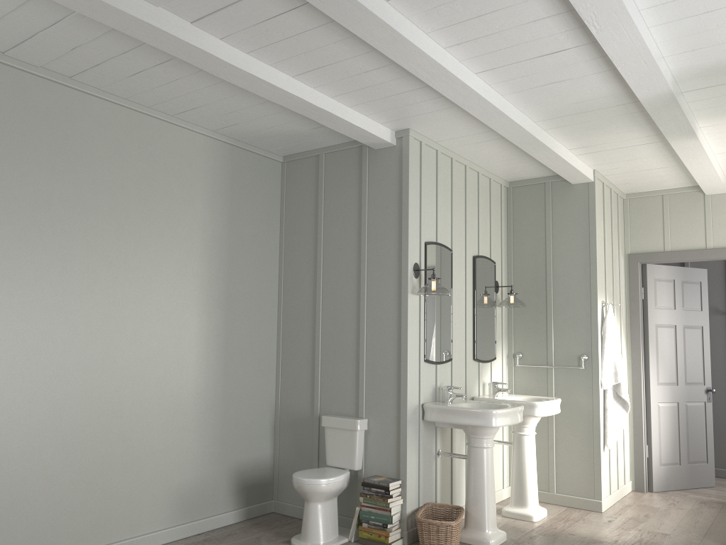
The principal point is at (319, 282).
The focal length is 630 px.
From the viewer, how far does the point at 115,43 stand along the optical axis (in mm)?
3181

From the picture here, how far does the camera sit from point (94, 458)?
3.64 meters

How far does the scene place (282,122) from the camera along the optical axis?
425 centimetres

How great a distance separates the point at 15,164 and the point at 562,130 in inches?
136

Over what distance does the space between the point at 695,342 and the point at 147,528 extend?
5264 mm

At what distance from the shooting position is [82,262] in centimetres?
364

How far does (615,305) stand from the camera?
5.58m

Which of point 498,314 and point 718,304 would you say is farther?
point 718,304

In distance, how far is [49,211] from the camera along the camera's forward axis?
349 cm

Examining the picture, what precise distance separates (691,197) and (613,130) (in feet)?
6.49

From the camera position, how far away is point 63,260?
3544 millimetres

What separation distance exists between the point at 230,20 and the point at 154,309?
1.89 m

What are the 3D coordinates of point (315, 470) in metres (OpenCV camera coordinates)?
(-0.03, 1.27, 4.24)

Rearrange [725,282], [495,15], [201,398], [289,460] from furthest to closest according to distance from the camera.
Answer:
[725,282] → [289,460] → [201,398] → [495,15]

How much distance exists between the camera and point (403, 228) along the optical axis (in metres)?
4.28

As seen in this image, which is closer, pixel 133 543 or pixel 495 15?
pixel 495 15

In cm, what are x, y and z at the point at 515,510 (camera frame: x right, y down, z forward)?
(149, 173, 477)

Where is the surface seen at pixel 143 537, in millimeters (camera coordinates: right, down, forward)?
(-1084, 1572, 3863)

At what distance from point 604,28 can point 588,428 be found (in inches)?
136

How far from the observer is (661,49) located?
122 inches

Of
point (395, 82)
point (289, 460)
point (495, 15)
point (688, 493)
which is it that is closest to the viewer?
point (495, 15)

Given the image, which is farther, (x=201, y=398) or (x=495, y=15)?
(x=201, y=398)

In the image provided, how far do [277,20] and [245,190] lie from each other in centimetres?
192
